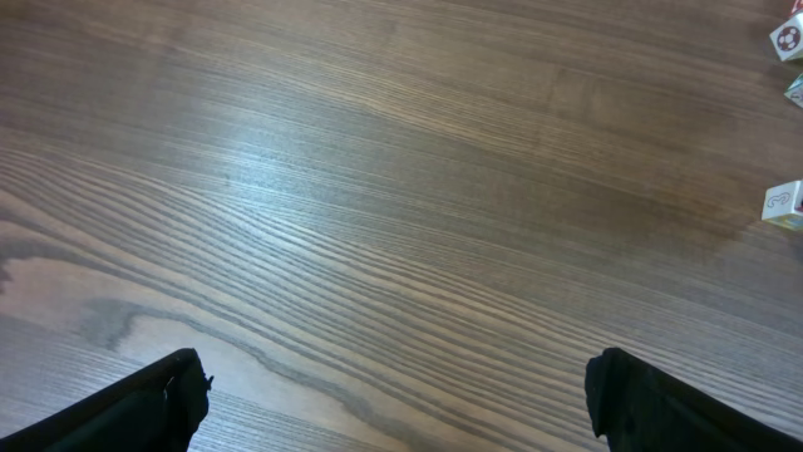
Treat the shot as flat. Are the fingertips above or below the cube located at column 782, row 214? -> below
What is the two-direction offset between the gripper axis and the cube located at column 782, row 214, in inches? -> 12.8 right; 2.7 down
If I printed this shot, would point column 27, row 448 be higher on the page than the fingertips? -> no
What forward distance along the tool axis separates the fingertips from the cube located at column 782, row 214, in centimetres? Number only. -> 24.4
